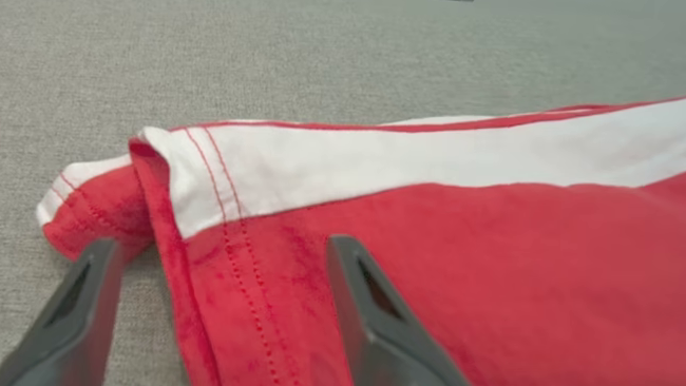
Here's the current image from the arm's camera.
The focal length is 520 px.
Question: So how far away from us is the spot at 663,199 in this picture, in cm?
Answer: around 19.2 cm

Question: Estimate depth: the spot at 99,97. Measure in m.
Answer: around 0.218 m

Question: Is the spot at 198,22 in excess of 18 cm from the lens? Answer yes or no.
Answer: yes

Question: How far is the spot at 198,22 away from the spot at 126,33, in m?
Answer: around 0.043 m

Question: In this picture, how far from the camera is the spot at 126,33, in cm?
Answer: around 27.2 cm

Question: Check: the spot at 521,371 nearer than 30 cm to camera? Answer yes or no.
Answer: yes

